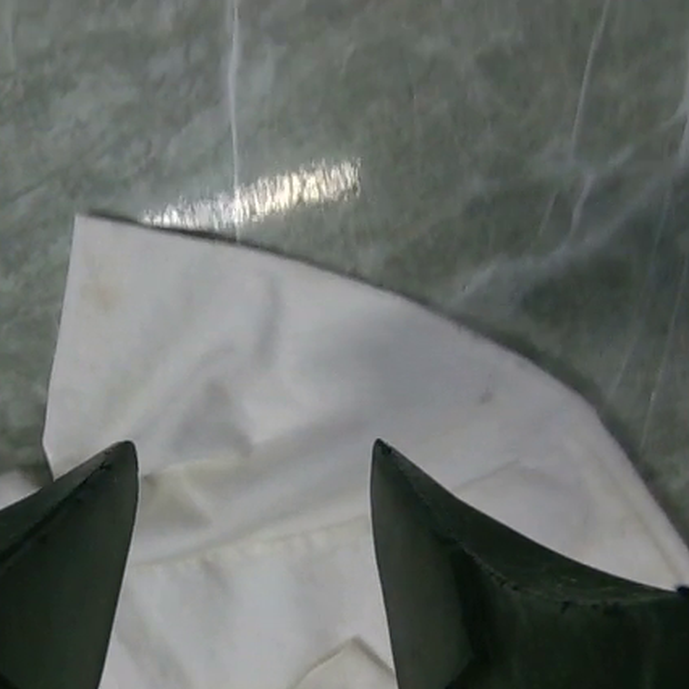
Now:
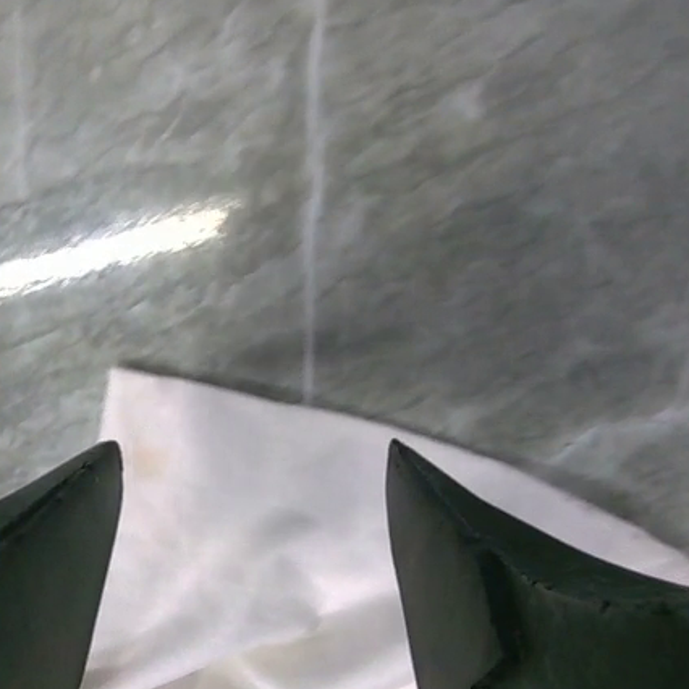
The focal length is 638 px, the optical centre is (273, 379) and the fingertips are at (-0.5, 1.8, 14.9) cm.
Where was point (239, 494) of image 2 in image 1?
[180, 327]
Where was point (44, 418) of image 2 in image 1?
[38, 262]
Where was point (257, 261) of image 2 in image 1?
[191, 113]
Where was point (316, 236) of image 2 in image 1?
[236, 87]
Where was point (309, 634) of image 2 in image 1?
[242, 459]
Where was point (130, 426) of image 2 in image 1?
[90, 266]
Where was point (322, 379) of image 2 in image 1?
[249, 219]
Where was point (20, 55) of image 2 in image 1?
out of view
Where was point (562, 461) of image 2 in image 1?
[465, 300]
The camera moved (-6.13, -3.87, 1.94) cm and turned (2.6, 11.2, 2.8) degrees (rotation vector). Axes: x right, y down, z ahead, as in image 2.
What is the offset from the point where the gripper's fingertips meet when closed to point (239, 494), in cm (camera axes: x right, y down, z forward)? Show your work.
Match in image 1: (180, 327)
Lens distortion: small
Without the rotation = (180, 327) rotated by (-2.6, -11.2, -2.8) degrees = (46, 362)
Disparity in x = 46 - 239 = -193 px
Pixels from centre = 46 - 273 = -227 px
Depth = (focal length * move right - pixels from centre * move ahead) / disparity = (638 * (-6.13) - (-227) * 1.94) / (-193) = (-3910.94 - (-440.38)) / (-193) = -3470.56 / (-193) = 18.0 cm
Right of the camera = (x - centre x) * depth / focal length = (239 - 273) * 18.0 / 638 = -1.0 cm
Down from the camera = (y - centre y) * depth / focal length = (494 - 379) * 18.0 / 638 = 3.2 cm
Offset = (right, down, depth) - fingertips = (-1.0, 3.2, 18.0) - (-0.5, 1.8, 14.9) = (-0.5, 1.4, 3.1) cm
If I closed now, would that point be between the fingertips? no
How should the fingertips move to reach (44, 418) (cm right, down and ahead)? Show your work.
Match in image 1: (38, 262)
Lens distortion: small
Without the rotation = (38, 262) rotated by (-2.6, -11.2, -2.8) degrees = (-120, 298)
Disparity in x = -120 - 44 = -164 px
Pixels from centre = -120 - 273 = -393 px
Depth = (focal length * move right - pixels from centre * move ahead) / disparity = (638 * (-6.13) - (-393) * 1.94) / (-164) = (-3910.94 - (-762.42)) / (-164) = -3148.52 / (-164) = 19.2 cm
Right of the camera = (x - centre x) * depth / focal length = (44 - 273) * 19.2 / 638 = -6.9 cm
Down from the camera = (y - centre y) * depth / focal length = (418 - 379) * 19.2 / 638 = 1.2 cm
Offset = (right, down, depth) - fingertips = (-6.9, 1.2, 19.2) - (-0.5, 1.8, 14.9) = (-6.4, -0.6, 4.3) cm
If I closed now, would that point be between the fingertips? no
